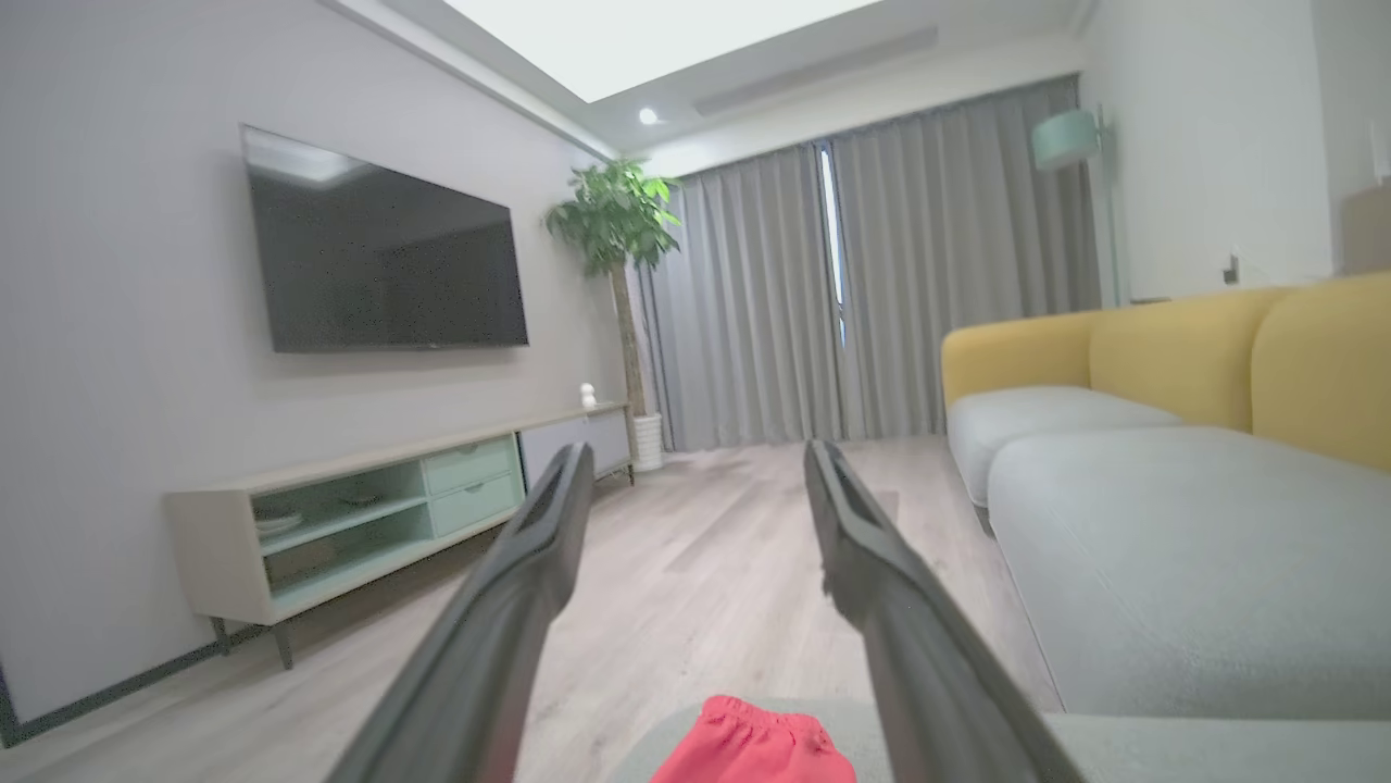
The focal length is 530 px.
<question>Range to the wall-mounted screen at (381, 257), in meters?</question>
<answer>The camera is 1.992 meters from the wall-mounted screen at (381, 257).</answer>
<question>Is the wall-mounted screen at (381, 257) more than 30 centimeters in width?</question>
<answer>yep</answer>
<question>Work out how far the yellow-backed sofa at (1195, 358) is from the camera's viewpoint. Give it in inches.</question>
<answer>It's 56.8 inches away.</answer>
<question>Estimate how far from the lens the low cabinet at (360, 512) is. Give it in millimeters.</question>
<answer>It's about 1673 millimeters away.</answer>
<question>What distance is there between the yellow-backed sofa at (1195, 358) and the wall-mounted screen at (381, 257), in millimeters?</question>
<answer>Approximately 2689 millimeters.</answer>
